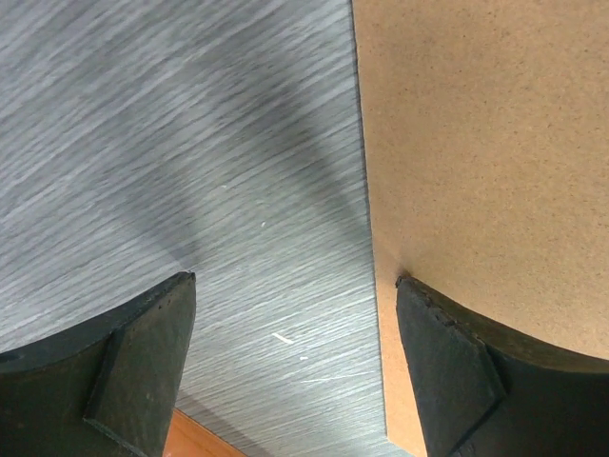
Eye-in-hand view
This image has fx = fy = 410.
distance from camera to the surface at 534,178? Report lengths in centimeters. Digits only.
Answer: 12.0
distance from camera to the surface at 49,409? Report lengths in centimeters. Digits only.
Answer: 6.3
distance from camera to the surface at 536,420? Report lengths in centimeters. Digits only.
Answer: 6.2
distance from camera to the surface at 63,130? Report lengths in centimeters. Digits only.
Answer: 11.9
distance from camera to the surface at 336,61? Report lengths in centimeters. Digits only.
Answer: 11.0
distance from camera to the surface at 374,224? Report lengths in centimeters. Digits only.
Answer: 14.4
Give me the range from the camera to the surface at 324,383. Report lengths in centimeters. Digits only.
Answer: 20.4
